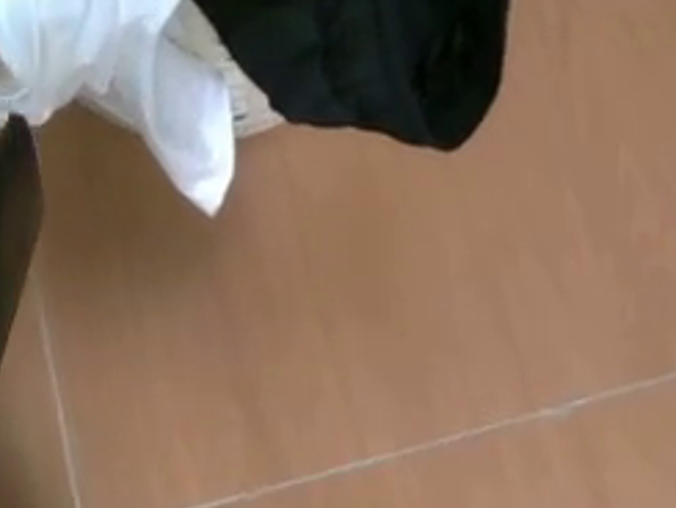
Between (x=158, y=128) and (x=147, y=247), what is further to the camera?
(x=147, y=247)

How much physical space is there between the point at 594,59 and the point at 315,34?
48.9 centimetres

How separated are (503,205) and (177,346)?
1.031 feet

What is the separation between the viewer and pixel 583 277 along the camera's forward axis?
809mm

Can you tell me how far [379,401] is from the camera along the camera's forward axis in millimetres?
769

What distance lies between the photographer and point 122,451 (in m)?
0.748

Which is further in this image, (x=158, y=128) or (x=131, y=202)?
(x=131, y=202)

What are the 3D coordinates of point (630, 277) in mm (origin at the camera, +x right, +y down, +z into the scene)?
(259, 20, 813)

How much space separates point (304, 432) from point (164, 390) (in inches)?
4.84

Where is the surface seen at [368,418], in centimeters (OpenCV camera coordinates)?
(2.5, 13.7, 76.5)

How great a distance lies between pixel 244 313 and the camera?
0.780 metres

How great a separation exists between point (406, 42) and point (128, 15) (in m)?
0.155

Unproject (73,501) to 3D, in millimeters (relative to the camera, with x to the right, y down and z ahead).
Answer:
(-217, 201, 738)

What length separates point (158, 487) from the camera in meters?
0.744

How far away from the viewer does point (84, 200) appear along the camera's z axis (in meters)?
0.798

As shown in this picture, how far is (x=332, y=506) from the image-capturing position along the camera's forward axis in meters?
0.751

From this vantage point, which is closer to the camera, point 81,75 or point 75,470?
point 81,75

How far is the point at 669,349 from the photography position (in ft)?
2.630

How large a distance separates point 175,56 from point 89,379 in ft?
1.151

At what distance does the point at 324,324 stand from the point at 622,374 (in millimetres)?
260

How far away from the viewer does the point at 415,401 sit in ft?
2.531
